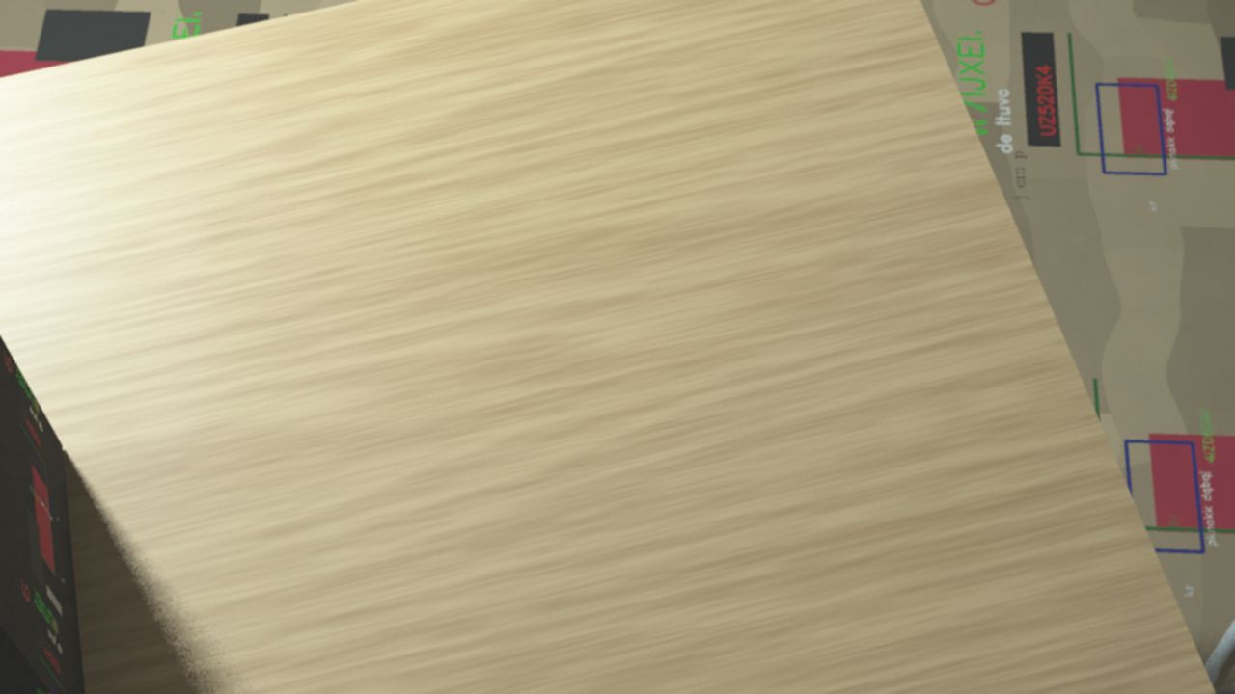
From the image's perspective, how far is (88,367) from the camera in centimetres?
51.1

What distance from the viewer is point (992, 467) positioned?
0.491 metres

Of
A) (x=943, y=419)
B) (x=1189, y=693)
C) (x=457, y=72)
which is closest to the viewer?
(x=1189, y=693)

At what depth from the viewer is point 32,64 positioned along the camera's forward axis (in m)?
1.157

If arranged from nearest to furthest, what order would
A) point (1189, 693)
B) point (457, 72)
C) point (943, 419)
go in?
point (1189, 693) → point (943, 419) → point (457, 72)

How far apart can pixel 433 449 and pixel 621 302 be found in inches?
2.39

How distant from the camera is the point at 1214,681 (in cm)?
95.6

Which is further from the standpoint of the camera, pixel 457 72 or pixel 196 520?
pixel 457 72

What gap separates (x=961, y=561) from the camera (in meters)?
0.479

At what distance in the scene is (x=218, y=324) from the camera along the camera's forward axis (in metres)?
0.516

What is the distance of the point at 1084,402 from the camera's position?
19.65 inches

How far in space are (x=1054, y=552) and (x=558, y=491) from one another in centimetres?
11.6

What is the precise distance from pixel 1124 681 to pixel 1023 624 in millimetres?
25

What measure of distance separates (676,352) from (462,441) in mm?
57

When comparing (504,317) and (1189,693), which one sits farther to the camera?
(504,317)

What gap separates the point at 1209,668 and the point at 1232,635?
2.0 centimetres

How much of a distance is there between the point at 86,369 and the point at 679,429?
0.481 feet

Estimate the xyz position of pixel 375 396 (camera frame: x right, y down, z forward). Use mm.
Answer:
(-59, 12, 505)

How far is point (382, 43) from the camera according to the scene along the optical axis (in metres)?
0.558

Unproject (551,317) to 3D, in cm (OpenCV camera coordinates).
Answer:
(-1.6, -0.7, 51.5)

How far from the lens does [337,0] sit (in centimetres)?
117.4

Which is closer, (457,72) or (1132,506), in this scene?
(1132,506)

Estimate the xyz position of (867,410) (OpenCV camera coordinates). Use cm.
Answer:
(6.0, 1.5, 50.0)
